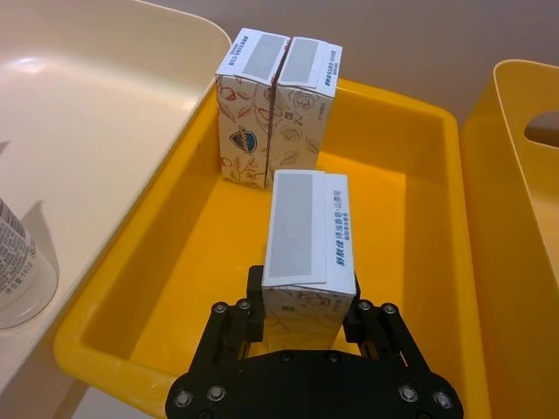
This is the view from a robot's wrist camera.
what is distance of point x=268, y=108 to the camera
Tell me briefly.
Estimated at 21.5 centimetres.

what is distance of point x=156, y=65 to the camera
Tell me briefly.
Estimated at 32.5 centimetres.

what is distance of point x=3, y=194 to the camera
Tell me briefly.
Estimated at 25.2 centimetres.

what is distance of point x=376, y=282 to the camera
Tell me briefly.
Estimated at 24.8 centimetres.

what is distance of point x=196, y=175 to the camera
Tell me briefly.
Estimated at 22.6 centimetres.

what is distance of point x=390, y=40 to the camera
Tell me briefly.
Estimated at 26.2 centimetres.

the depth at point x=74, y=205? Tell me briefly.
Approximately 25.4 centimetres.

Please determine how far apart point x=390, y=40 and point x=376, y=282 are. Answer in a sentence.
That's roughly 18.4 centimetres.

